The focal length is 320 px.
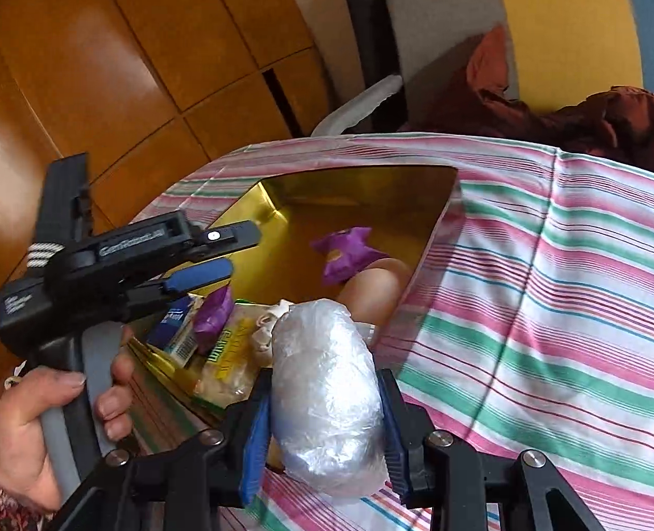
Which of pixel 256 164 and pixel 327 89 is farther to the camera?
pixel 327 89

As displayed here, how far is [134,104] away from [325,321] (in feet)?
3.176

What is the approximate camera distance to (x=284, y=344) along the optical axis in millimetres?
105

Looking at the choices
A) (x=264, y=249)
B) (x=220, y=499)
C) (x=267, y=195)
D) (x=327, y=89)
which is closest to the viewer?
(x=220, y=499)

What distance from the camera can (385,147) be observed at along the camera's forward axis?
455 millimetres

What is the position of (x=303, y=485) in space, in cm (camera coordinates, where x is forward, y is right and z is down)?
(16.5, -1.4, 13.6)

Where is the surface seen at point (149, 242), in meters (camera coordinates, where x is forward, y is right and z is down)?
(0.135, -0.084, -0.013)

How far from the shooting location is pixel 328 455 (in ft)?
0.269

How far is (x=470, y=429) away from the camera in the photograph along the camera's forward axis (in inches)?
6.14

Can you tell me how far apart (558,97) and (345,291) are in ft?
2.803

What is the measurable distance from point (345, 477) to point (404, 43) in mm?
1079

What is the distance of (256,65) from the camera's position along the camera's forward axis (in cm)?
101.7

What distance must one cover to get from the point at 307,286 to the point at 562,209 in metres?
0.271

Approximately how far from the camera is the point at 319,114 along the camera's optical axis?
129.5cm

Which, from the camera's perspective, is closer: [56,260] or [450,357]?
[56,260]

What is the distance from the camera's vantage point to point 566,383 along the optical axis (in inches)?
5.85

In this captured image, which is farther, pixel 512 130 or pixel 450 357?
pixel 512 130

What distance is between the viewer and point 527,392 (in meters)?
0.159

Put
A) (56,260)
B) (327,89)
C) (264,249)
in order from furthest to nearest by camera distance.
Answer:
1. (327,89)
2. (264,249)
3. (56,260)

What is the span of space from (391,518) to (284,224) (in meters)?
0.343

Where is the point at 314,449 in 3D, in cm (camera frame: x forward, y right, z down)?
(8.3, -0.4, 5.4)

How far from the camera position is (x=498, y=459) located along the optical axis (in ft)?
0.213

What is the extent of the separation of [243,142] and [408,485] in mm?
1160
